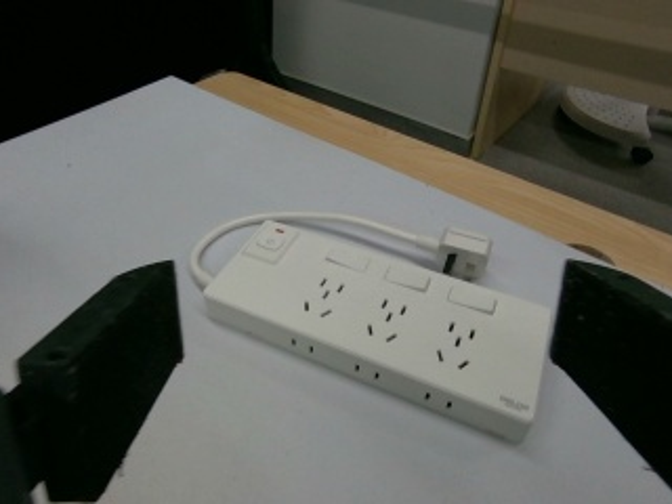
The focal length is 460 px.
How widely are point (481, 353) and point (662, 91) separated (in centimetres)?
128.2

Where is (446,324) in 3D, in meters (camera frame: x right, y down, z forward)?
(0.068, 0.045, 0.283)

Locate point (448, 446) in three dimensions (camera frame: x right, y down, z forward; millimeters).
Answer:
(62, 107, 253)

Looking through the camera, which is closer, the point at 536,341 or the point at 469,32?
the point at 536,341

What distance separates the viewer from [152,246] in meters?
0.372

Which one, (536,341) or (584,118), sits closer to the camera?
(536,341)

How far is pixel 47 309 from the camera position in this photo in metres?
0.325

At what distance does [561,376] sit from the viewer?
285mm

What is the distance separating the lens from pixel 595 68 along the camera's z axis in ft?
4.083

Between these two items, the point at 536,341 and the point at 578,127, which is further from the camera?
the point at 578,127

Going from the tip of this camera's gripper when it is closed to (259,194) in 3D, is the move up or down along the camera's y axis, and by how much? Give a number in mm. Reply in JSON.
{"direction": "up", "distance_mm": 60}

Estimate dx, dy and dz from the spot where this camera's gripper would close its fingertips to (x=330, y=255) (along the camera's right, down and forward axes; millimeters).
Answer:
(-10, -4, 214)

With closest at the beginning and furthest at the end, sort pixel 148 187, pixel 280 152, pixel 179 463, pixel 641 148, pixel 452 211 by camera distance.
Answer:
pixel 179 463, pixel 452 211, pixel 148 187, pixel 280 152, pixel 641 148

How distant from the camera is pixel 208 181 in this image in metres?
0.438

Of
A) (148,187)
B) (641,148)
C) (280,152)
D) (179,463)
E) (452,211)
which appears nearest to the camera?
(179,463)

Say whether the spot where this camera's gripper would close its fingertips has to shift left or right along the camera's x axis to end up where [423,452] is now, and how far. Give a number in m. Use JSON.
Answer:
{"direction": "right", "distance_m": 0.041}

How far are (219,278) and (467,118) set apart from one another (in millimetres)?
1379

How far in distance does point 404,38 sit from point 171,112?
45.83 inches

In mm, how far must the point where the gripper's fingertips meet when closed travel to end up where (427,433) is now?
180

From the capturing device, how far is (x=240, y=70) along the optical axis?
153.1 cm

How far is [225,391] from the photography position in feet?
0.911

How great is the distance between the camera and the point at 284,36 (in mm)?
1777

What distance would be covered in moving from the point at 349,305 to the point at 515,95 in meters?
1.556

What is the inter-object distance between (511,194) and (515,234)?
0.294ft

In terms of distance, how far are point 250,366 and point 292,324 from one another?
0.040 m

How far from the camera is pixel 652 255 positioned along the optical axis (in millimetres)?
391

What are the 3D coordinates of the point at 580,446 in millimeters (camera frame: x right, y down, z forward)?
(135, 107, 253)
